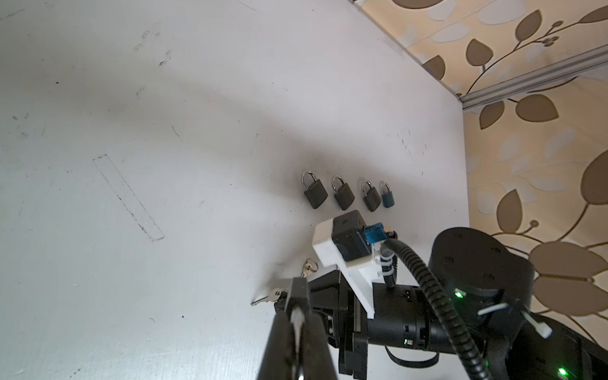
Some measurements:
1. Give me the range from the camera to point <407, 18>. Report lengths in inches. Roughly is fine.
23 inches
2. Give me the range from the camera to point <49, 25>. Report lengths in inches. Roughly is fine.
9 inches
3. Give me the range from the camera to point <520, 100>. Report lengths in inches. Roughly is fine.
29 inches
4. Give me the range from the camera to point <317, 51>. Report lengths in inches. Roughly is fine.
17 inches
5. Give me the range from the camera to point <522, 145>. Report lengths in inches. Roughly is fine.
29 inches
